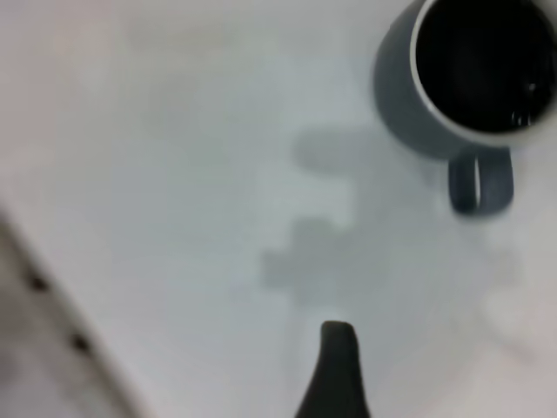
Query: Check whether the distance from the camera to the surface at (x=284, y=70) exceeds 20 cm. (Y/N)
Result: Y
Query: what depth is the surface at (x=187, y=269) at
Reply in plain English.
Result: 35.9 cm.
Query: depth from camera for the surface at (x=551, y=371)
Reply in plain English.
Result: Approximately 35.8 cm.
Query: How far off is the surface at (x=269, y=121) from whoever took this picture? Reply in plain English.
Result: About 34.7 cm.
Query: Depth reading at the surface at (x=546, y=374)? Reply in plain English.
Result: Around 35.8 cm.
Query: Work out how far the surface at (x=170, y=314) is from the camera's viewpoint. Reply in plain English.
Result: Depth: 36.3 cm.
